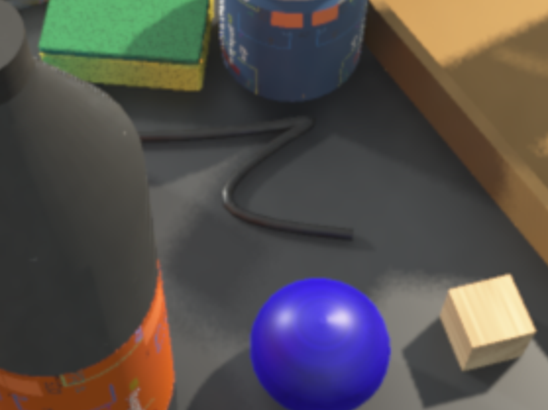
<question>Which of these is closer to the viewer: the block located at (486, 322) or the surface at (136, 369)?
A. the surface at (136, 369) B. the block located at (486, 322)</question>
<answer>A. the surface at (136, 369)</answer>
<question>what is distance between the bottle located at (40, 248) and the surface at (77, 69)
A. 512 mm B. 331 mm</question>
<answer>B. 331 mm</answer>
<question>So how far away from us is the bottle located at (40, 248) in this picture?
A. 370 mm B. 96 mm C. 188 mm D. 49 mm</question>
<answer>A. 370 mm</answer>
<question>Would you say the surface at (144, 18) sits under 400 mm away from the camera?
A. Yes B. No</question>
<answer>B. No</answer>
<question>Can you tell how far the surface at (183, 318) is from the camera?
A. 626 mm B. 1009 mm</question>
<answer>A. 626 mm</answer>
